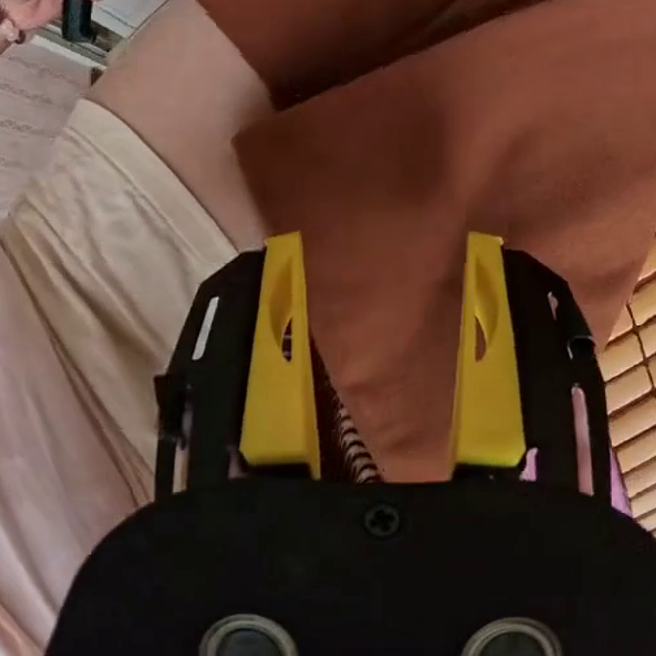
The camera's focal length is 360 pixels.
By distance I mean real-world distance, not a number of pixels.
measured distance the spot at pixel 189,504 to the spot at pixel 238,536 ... 10 mm.
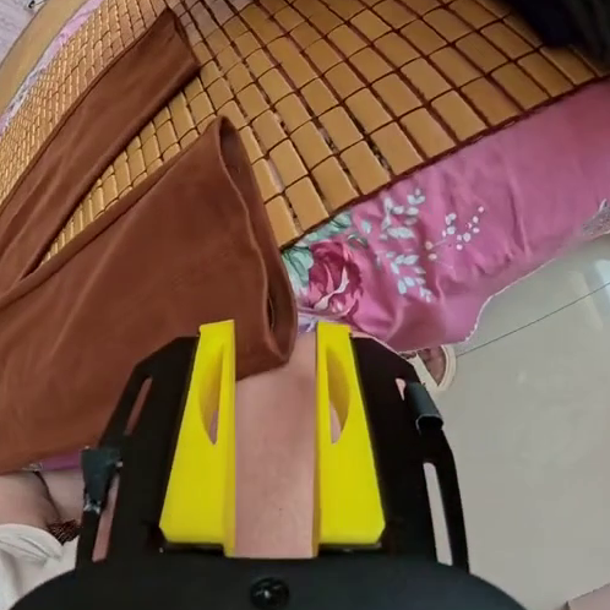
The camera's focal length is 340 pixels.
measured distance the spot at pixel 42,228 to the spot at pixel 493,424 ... 963 mm.
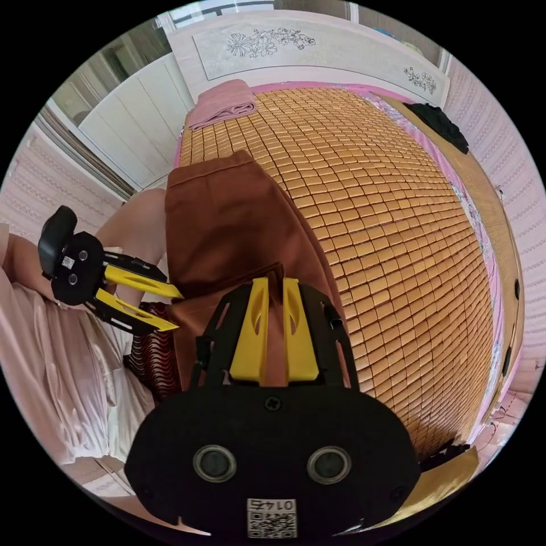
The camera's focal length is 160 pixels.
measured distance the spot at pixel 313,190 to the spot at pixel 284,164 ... 103 mm.
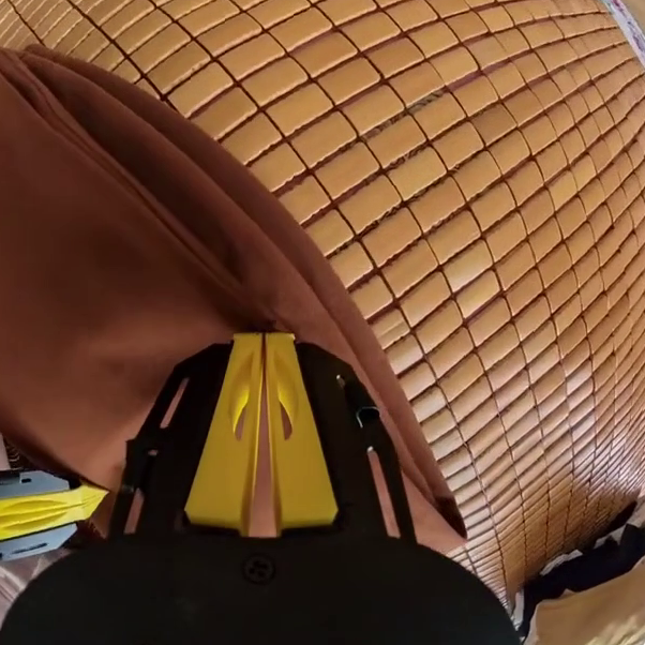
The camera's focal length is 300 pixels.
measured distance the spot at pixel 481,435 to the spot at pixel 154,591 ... 286 mm.
